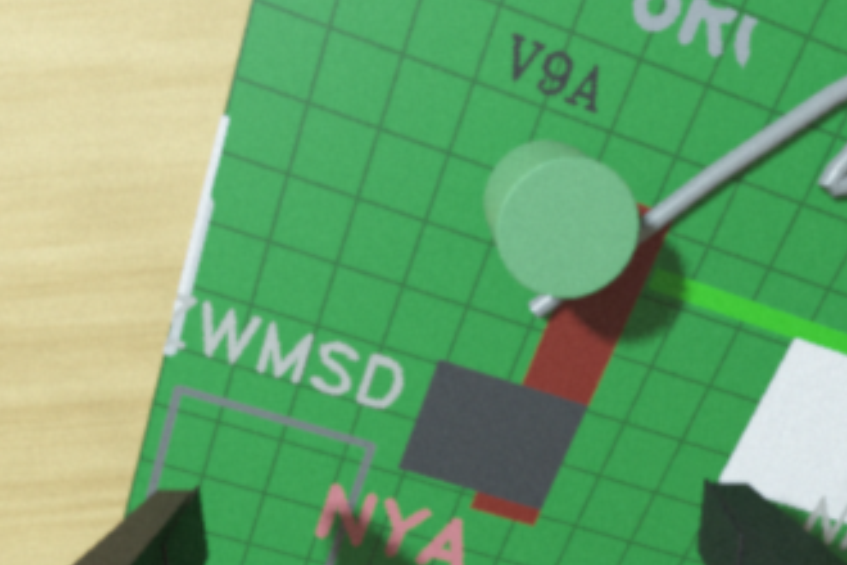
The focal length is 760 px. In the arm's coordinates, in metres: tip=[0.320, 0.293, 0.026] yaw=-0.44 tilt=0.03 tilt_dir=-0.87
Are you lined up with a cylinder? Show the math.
Cylinder: at (560, 219)
Where the gripper would land: (445, 421)
Error right in the image ~ 0.020 m
Error up in the image ~ 0.054 m
Image right, in the arm's axes = (cos(yaw), sin(yaw)) = (cos(-0.44), sin(-0.44)) = (0.905, -0.426)
Image up, in the arm's axes = (-sin(yaw), cos(yaw)) = (0.426, 0.905)
Move = error right * image right + error up * image up = 0.020 * (0.905, -0.426) + 0.054 * (0.426, 0.905) = (0.041, 0.040) m
Goal = tip + move = (0.320, 0.293) + (0.041, 0.040) = (0.361, 0.333) m
Distance to move = sqrt(0.041**2 + 0.040**2) = 0.057 m
Lined up (within 0.02 m)? 0.057 >= 0.02, so no
